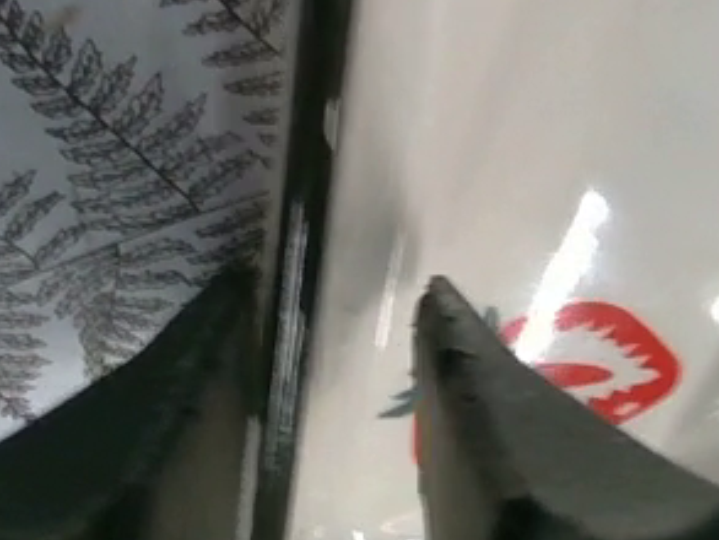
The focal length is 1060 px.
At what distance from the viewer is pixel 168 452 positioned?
85 mm

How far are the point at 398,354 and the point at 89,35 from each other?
3.08 inches

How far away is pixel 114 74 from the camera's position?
0.118 m

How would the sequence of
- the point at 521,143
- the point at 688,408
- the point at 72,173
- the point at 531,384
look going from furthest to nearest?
the point at 688,408 → the point at 521,143 → the point at 72,173 → the point at 531,384

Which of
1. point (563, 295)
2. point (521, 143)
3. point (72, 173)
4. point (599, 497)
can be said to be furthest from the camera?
point (563, 295)

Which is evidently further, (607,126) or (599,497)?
(607,126)

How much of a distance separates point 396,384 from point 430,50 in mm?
66

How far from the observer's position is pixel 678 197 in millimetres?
169

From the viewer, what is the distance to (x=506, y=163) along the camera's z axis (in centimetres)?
14.8

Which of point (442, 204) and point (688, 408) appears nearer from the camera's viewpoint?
point (442, 204)

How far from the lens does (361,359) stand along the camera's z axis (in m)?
0.167

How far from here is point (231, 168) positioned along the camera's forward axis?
13.4cm

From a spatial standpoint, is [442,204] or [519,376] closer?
[519,376]

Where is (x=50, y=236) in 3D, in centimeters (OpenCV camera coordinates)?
(-3.8, -0.4, 13.1)

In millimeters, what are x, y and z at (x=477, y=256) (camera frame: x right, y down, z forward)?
(18, -2, 161)

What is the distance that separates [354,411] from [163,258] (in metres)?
0.050

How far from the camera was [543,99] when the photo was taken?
0.142 metres

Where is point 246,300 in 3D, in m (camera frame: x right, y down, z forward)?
(-0.014, 0.004, 0.130)

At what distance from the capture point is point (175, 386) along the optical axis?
9.9cm

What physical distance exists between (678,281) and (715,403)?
4.9 cm

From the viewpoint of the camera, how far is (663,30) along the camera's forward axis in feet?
0.463

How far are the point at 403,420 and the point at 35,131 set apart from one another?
89 mm

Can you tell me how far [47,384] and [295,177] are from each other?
0.047m
